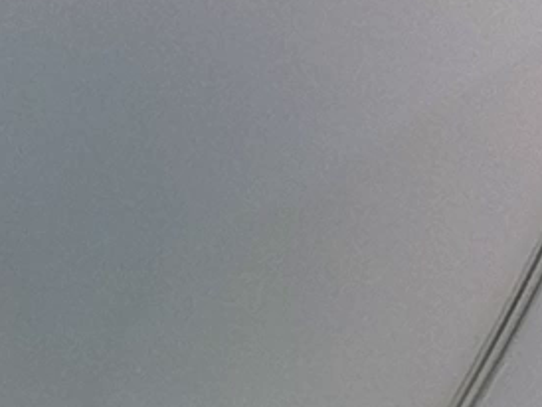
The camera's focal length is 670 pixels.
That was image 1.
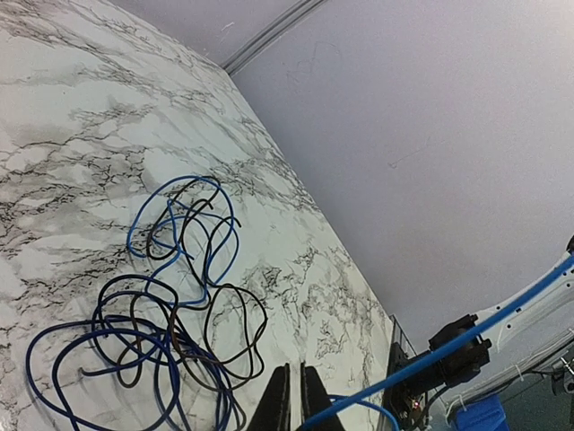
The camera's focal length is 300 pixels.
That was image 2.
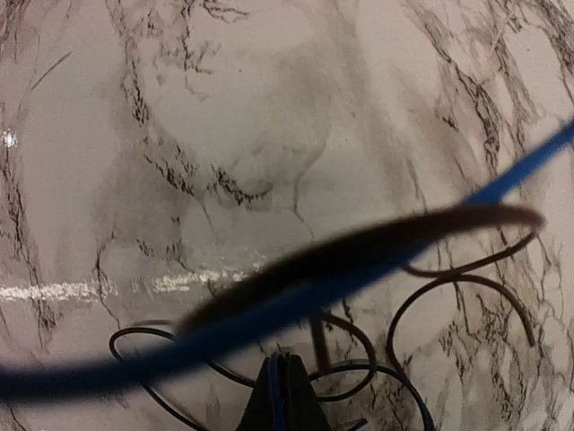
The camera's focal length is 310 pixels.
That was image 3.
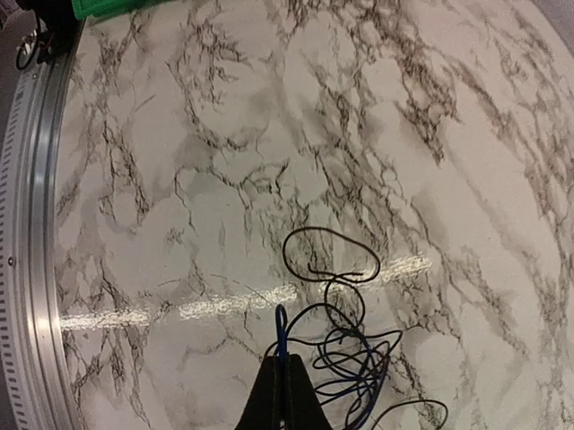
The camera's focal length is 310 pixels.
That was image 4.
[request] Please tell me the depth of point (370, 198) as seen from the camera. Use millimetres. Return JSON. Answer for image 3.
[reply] {"answer_mm": 100}
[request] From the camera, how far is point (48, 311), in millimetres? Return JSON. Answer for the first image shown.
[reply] {"answer_mm": 643}
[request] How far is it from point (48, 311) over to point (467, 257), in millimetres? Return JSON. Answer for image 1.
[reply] {"answer_mm": 569}
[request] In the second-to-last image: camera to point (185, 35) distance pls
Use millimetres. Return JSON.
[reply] {"answer_mm": 110}
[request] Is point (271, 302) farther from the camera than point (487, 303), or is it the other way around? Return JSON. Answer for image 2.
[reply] {"answer": "point (487, 303)"}
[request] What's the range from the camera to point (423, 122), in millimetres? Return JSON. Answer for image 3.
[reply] {"answer_mm": 103}
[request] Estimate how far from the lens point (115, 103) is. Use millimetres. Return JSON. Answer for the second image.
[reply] {"answer_mm": 233}
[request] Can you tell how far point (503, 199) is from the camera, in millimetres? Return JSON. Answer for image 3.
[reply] {"answer_mm": 99}
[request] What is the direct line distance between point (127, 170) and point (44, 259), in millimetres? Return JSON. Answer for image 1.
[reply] {"answer_mm": 119}
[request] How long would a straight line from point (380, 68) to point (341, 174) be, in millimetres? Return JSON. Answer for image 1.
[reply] {"answer_mm": 127}
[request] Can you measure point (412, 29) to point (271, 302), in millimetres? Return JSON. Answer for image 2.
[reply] {"answer_mm": 663}
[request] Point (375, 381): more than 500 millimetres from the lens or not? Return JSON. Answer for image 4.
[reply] {"answer": false}
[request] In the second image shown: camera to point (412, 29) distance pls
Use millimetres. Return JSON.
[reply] {"answer_mm": 565}
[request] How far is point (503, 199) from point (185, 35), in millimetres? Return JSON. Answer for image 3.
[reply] {"answer_mm": 144}
